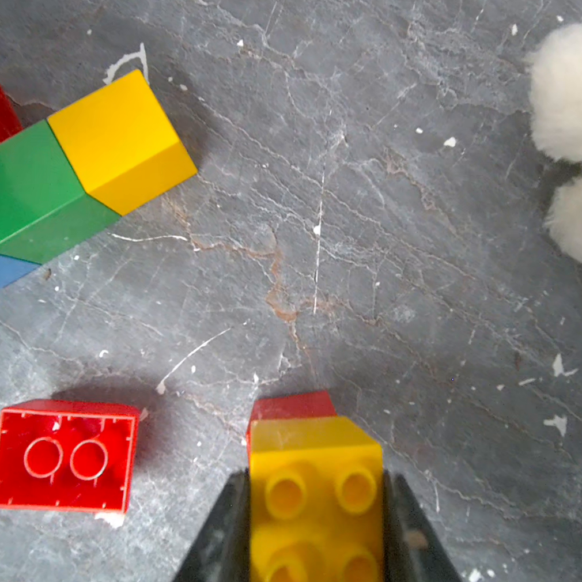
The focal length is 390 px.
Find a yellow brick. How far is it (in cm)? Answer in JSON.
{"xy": [115, 134], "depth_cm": 14.4}
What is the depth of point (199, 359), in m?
0.17
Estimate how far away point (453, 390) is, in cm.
17.5
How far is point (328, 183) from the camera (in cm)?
18.1
